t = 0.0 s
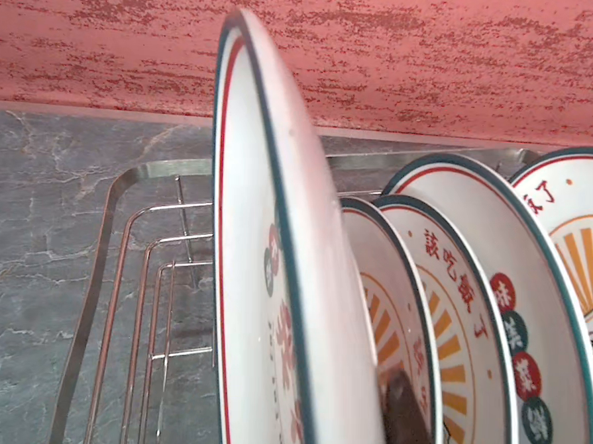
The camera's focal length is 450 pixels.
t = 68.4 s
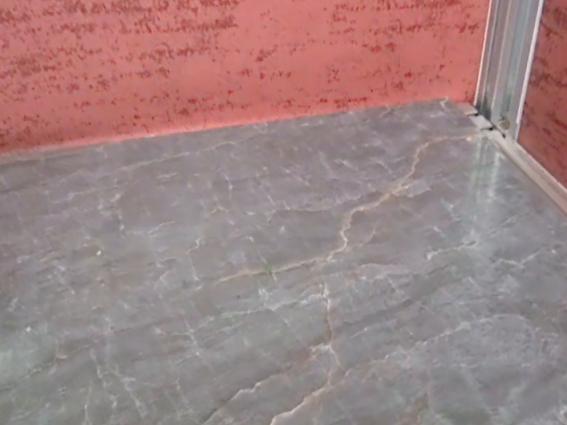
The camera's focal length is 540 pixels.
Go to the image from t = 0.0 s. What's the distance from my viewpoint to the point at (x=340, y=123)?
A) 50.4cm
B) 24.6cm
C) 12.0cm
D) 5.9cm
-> A)
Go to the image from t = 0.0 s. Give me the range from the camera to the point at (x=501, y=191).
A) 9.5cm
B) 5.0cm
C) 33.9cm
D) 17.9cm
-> D)
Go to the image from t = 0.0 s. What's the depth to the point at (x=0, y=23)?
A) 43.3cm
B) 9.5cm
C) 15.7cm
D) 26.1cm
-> A)
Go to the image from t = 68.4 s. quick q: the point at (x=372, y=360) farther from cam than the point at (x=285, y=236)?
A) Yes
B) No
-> B)
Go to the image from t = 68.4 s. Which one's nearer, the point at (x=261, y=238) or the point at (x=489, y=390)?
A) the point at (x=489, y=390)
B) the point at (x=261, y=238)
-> A)
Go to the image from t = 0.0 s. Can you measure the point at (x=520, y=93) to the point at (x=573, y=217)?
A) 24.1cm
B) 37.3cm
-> A)
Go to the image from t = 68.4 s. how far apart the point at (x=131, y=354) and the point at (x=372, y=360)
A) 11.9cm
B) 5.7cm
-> A)
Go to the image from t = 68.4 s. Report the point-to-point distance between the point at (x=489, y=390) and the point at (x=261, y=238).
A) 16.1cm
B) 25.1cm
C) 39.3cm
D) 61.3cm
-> A)
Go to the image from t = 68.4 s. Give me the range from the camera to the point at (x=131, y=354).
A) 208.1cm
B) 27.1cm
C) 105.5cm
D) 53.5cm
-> B)
